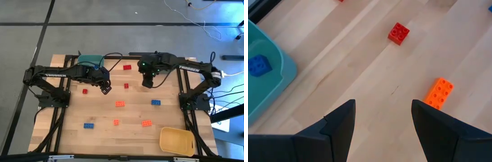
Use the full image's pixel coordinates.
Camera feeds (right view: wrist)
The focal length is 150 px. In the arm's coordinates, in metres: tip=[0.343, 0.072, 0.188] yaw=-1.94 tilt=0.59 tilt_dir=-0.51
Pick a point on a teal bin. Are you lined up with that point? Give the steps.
Teal bin: pixel (250, 96)
Where the gripper would land: (366, 113)
Error right in the picture ≈ -0.231 m
Error up in the picture ≈ 0.033 m
Picture right, in the arm's axes = (cos(yaw), sin(yaw)) = (cos(-1.94), sin(-1.94)) = (-0.361, -0.933)
Picture up, in the arm's axes = (-sin(yaw), cos(yaw)) = (0.933, -0.361)
Move = error right × picture right + error up × picture up = -0.231 × (-0.361, -0.933) + 0.033 × (0.933, -0.361) = (0.114, 0.204) m
Goal = tip + move = (0.343, 0.072) + (0.114, 0.204) = (0.457, 0.276) m
Distance to move = √(0.114² + 0.204²) = 0.234 m
Lined up (within 0.02 m)? 0.234 ≥ 0.02, so no
